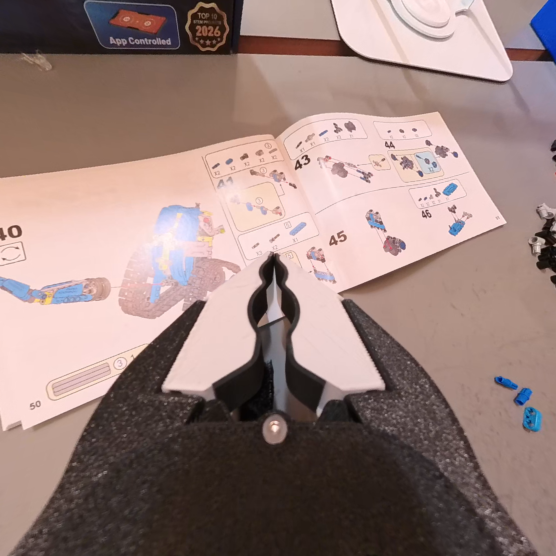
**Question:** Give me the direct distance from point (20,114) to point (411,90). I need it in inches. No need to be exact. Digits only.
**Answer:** 13

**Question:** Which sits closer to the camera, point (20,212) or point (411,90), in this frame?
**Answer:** point (20,212)

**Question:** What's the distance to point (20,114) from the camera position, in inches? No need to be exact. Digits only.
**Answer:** 6

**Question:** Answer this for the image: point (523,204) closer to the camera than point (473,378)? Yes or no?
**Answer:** no

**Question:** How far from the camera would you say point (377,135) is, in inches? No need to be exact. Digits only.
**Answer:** 8

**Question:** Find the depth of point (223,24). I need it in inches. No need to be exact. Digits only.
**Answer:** 7

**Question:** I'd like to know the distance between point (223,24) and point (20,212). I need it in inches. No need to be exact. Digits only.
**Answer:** 7

